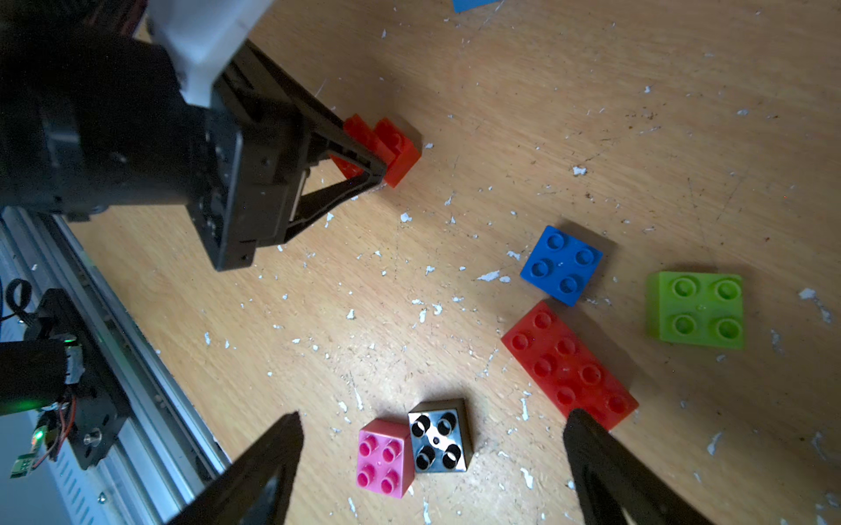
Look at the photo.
Question: To get to the black brick at pixel 439,440 in this view, which way must the green brick at pixel 698,309 slide, left or right?
Answer: left

Question: what's the camera-frame offset from the pink brick at pixel 385,457 to the blue brick at pixel 562,264 (left/right, up/down, forward/back)? Use mm. Roughly is fine. Count right and down and forward as positive.
Answer: [+97, -108, -16]

Question: Is the pink brick at pixel 385,457 on the right-hand or left-hand side of the red oblong brick at pixel 568,363 in this picture?
Answer: left

Question: To be placed on the pink brick at pixel 385,457, does the green brick at pixel 698,309 have to go down or up in the frame?
Answer: down

Question: Given the red oblong brick at pixel 568,363, is the blue brick at pixel 562,264 down or up from it in the picture?
Answer: up

Question: The blue brick at pixel 562,264 won't move. To reach it, does the black brick at pixel 439,440 go up or down in the image?
Answer: up

Question: With the gripper camera view in mind, would the red oblong brick at pixel 568,363 be narrower than 20 millimeters?
Answer: No

